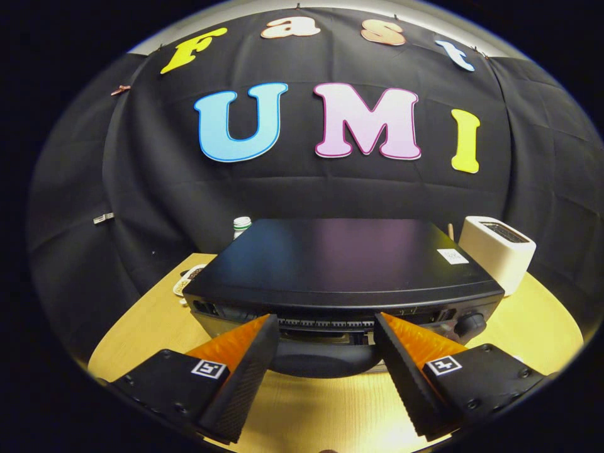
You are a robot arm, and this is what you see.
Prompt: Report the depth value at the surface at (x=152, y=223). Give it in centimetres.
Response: 65.5 centimetres.

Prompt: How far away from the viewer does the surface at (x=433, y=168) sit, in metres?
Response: Depth: 0.595 metres.

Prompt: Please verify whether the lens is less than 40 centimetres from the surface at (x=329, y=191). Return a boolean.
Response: False

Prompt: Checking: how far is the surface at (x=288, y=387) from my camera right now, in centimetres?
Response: Maybe 20.0 centimetres.

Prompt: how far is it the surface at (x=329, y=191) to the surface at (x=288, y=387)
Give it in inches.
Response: That's roughly 23.7 inches.

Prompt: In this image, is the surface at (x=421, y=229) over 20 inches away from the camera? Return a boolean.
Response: False

